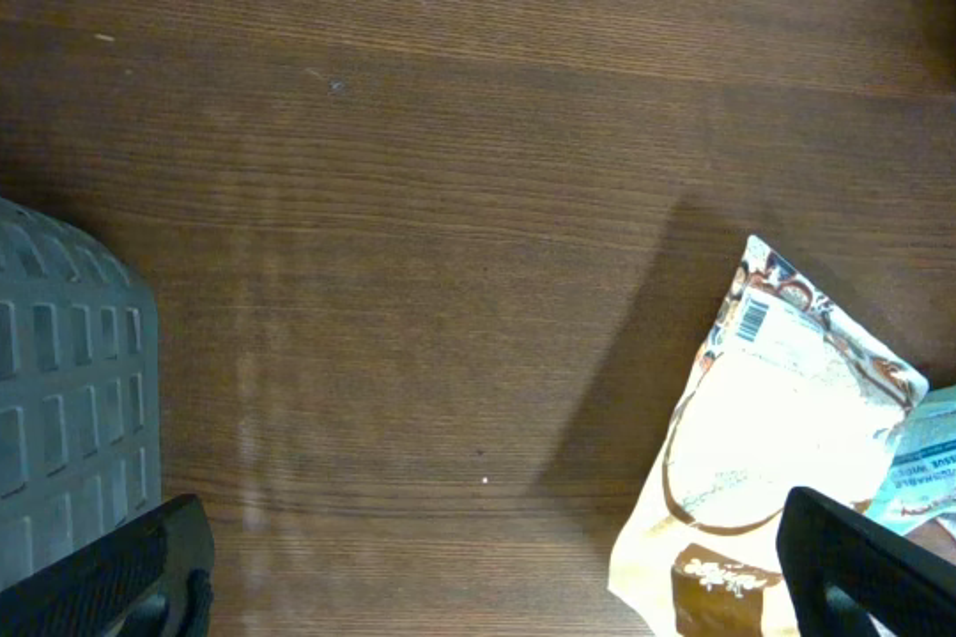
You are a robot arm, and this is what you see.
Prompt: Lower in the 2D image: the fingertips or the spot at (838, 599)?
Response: the spot at (838, 599)

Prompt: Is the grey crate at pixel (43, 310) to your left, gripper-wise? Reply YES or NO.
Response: YES

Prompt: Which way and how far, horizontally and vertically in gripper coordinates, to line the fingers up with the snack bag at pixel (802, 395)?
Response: 0.167 m to the right; 0.104 m down

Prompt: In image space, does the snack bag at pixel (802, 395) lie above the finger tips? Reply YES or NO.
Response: YES

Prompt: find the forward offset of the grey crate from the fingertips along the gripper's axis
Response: around 0.122 m

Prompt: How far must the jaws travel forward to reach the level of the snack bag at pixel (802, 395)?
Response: around 0.195 m

